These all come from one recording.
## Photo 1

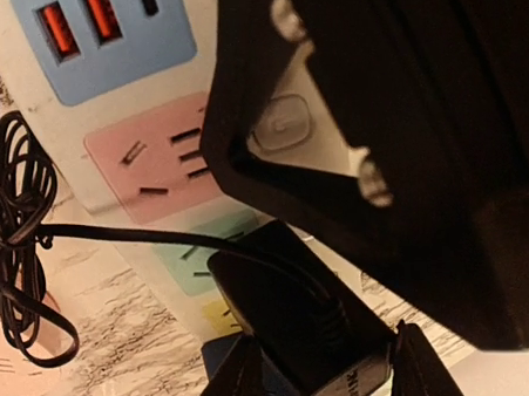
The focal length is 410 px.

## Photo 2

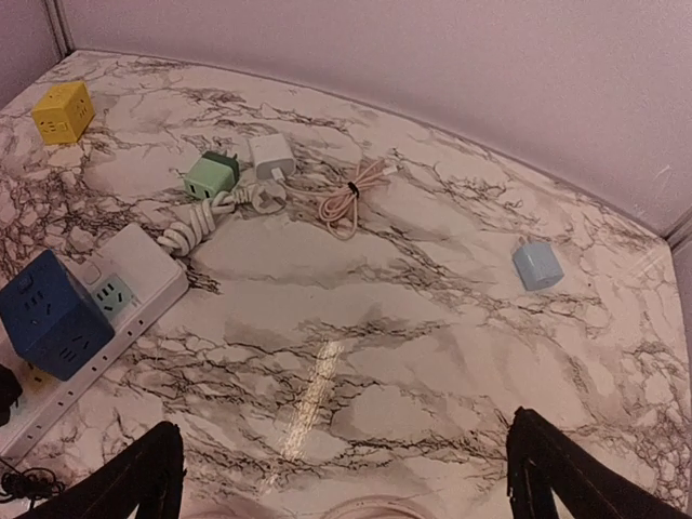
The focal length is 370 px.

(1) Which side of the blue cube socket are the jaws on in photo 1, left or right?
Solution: right
